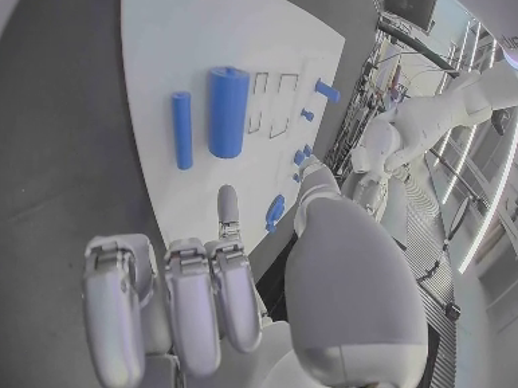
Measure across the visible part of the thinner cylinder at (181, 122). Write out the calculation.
Real span ≈ 5.0 cm
Endpoints: (180, 91), (184, 169)
Span in pixels = √((184 − 180)² + (169 − 91)²) = 78 px
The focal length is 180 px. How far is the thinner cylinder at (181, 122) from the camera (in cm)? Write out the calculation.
Depth = focal length × real span ÷ span in pixels = 180 × 5.0 ÷ 78 = 11.5 cm
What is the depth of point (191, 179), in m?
0.169
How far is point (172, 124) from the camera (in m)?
0.123
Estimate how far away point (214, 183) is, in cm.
20.3
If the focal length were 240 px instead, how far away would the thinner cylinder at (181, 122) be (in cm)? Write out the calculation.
Depth = focal length × real span ÷ span in pixels = 240 × 5.0 ÷ 78 = 15.4 cm
